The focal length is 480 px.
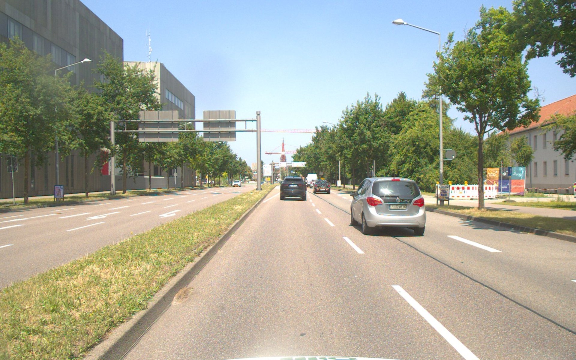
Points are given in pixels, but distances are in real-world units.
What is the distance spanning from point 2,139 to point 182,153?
1701 inches

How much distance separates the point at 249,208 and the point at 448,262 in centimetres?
1337

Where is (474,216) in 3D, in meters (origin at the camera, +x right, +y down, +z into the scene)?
(7.34, 1.50, 19.57)

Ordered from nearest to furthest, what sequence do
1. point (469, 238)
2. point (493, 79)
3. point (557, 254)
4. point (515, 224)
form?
1. point (557, 254)
2. point (469, 238)
3. point (515, 224)
4. point (493, 79)

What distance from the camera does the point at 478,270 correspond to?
8234mm

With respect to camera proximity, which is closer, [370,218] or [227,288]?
[227,288]

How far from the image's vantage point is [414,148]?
63129 mm

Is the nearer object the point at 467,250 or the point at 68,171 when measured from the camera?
the point at 467,250

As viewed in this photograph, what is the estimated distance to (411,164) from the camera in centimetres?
6222

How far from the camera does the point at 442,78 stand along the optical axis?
22.4 meters

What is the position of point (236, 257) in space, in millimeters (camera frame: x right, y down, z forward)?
(-1092, 1487, 9402)

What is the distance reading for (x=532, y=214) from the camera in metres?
19.4

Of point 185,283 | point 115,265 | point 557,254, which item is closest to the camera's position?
point 185,283

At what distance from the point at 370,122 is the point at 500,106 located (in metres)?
30.0

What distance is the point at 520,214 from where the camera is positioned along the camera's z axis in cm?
1970

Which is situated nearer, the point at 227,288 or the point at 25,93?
the point at 227,288

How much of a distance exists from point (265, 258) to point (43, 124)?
27.0m

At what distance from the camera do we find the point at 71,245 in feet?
36.0

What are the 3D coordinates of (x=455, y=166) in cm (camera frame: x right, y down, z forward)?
(1794, -113, 5347)

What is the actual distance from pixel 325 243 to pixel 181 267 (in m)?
4.96

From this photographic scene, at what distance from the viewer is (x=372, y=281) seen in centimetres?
737

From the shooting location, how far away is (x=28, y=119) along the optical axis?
29845 mm

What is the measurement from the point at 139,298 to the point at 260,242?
21.3 ft
